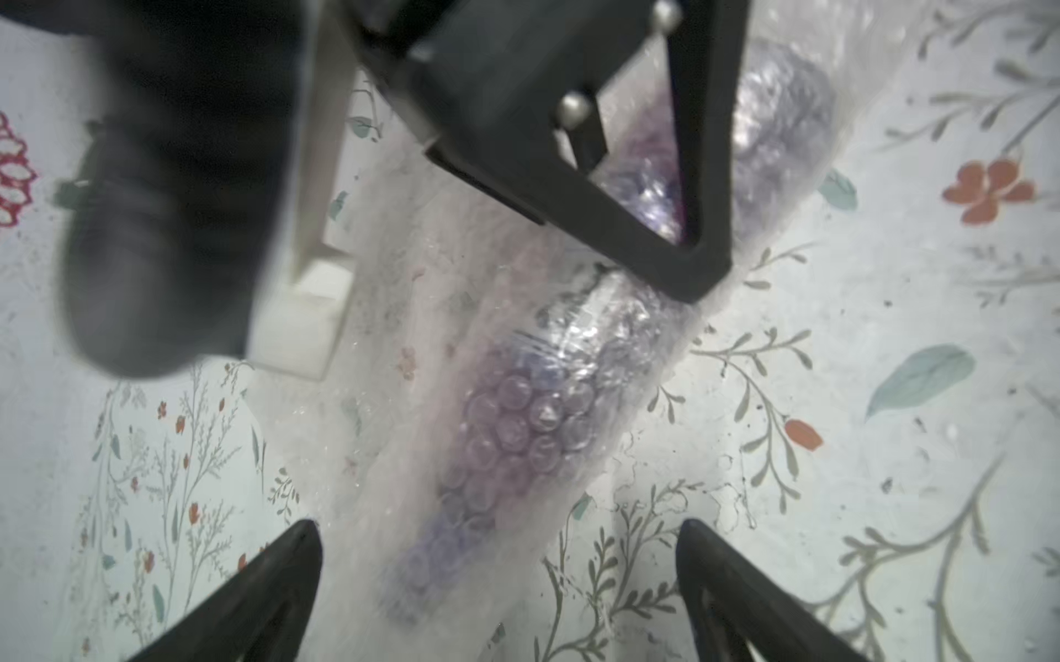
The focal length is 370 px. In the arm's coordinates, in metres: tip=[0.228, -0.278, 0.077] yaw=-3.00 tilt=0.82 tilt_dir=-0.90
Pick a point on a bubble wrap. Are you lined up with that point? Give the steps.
Bubble wrap: pixel (396, 356)
Going straight down, the gripper lands at: (578, 492)
Offset right in the image ≈ -0.099 m
Offset up in the image ≈ 0.059 m
Image right, in the arm's axes = (cos(yaw), sin(yaw)) = (cos(-3.00), sin(-3.00)) = (-0.990, -0.141)
Image up, in the arm's axes = (-sin(yaw), cos(yaw)) = (0.141, -0.990)
Move = offset right × image right + offset up × image up = -0.099 × (-0.990, -0.141) + 0.059 × (0.141, -0.990) = (0.106, -0.044) m
New position = tip + move = (0.228, -0.278) + (0.106, -0.044) = (0.334, -0.322) m
Distance to move = √(0.106² + (-0.044)²) = 0.115 m
Lined up (within 0.02 m)? 0.115 ≥ 0.02, so no
